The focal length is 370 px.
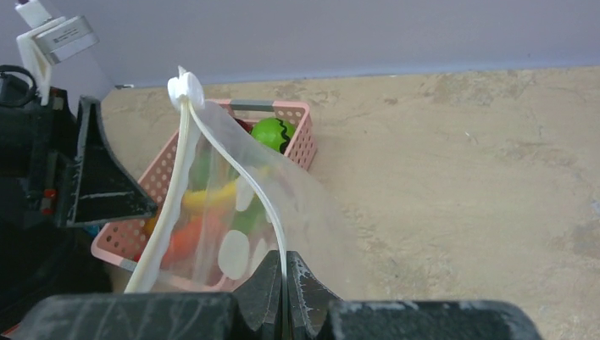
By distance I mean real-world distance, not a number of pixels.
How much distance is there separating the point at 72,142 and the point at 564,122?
575 millimetres

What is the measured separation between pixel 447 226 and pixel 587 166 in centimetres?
18.4

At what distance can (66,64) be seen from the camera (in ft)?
2.72

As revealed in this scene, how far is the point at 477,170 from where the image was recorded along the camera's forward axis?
1.586 ft

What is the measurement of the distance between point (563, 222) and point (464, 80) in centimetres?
27.5

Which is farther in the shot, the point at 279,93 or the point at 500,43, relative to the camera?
the point at 279,93

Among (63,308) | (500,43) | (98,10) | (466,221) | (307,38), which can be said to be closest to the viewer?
(63,308)

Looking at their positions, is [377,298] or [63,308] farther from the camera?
[377,298]

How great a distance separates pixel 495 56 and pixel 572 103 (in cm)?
13.9

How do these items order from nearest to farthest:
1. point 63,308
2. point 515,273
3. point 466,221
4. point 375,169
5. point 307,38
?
point 63,308 < point 515,273 < point 466,221 < point 375,169 < point 307,38

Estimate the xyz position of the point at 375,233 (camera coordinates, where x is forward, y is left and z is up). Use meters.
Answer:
(0.464, -0.094, -0.079)

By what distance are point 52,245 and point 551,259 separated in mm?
551

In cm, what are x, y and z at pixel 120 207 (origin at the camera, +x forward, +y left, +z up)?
(31.1, 15.4, -3.2)

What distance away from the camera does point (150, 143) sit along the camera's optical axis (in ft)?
2.35

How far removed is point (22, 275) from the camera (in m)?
0.40

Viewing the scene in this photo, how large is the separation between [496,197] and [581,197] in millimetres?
87

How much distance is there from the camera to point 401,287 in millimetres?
412

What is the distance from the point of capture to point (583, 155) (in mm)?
457

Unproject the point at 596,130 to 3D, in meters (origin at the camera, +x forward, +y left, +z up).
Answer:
(0.474, -0.377, 0.050)

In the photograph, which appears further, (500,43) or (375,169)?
(500,43)

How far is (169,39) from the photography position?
76.8cm

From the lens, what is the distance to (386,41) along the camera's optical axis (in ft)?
2.08

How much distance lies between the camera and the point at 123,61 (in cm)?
86.0
